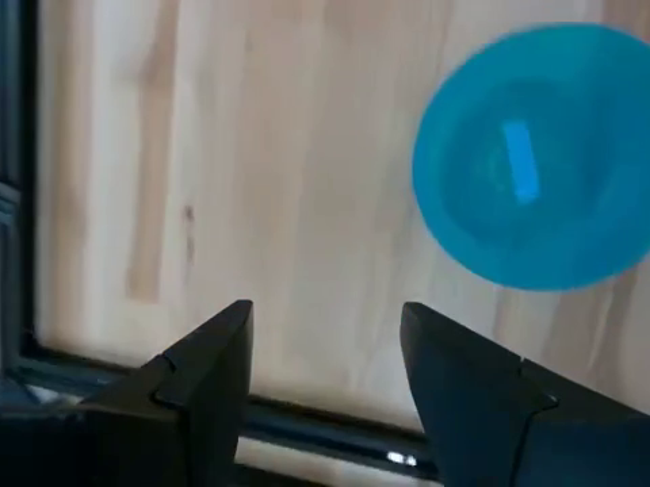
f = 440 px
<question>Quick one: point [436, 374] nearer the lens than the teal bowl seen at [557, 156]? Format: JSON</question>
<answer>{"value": true}</answer>
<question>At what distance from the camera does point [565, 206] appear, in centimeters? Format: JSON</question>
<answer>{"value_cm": 24.7}</answer>
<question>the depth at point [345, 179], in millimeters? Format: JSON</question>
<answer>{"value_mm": 260}</answer>
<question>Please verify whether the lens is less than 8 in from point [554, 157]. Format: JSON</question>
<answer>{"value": false}</answer>
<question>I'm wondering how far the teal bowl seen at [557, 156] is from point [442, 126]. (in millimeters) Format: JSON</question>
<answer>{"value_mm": 63}</answer>
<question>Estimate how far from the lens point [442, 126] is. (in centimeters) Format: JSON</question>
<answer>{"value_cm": 24.9}</answer>
